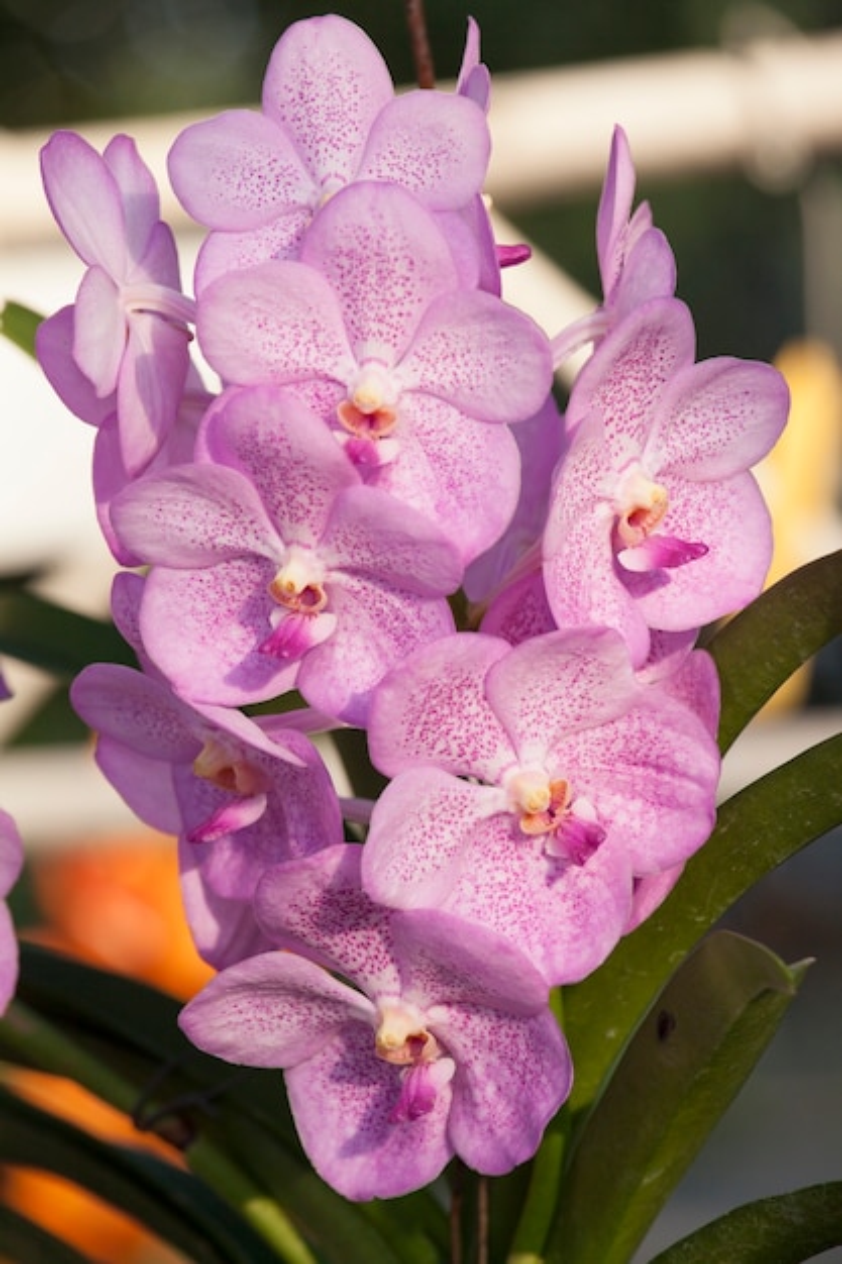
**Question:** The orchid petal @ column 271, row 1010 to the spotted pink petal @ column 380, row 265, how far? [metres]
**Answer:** 0.181 metres

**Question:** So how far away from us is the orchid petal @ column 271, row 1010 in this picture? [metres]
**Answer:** 0.669 metres

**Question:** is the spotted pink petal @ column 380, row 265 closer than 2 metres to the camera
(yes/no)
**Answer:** yes

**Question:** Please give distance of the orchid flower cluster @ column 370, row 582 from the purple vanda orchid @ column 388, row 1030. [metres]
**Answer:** 0.106 metres

